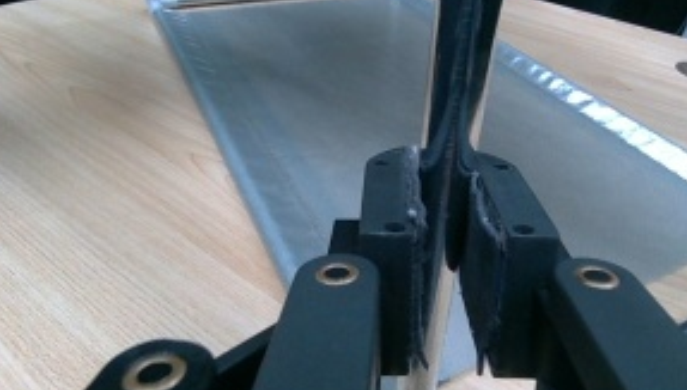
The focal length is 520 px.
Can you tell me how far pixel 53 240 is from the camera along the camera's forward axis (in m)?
0.257

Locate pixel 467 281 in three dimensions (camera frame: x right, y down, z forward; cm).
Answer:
(2.2, 1.5, 9.2)

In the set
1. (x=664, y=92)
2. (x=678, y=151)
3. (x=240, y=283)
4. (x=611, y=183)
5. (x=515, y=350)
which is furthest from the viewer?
(x=664, y=92)

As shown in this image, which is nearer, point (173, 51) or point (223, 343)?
point (223, 343)

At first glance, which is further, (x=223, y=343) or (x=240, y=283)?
(x=240, y=283)

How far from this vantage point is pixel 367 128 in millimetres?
341

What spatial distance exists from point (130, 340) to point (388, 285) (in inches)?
6.56

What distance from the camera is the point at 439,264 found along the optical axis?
9.6cm

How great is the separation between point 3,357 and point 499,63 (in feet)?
1.257

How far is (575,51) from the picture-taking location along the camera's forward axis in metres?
0.460

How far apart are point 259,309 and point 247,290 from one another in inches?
0.49

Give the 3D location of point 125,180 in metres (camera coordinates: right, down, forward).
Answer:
(-0.117, -0.008, 0.294)

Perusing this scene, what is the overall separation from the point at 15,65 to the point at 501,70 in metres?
0.371

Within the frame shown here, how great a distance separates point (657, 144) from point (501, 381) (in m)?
0.228

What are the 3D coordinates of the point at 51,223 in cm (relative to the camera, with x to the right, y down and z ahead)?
(-14.1, 1.4, 26.7)

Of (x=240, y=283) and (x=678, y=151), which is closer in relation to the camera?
(x=240, y=283)

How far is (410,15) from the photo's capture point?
1.686 ft

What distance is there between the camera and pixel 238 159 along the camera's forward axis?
0.311m

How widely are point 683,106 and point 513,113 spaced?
145 mm

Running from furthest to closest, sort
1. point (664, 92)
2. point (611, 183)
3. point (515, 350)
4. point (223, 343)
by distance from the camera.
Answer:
point (664, 92) > point (611, 183) > point (223, 343) > point (515, 350)

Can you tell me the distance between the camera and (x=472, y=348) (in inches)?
8.18

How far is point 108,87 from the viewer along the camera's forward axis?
1.241 ft

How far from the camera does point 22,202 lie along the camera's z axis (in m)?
0.279
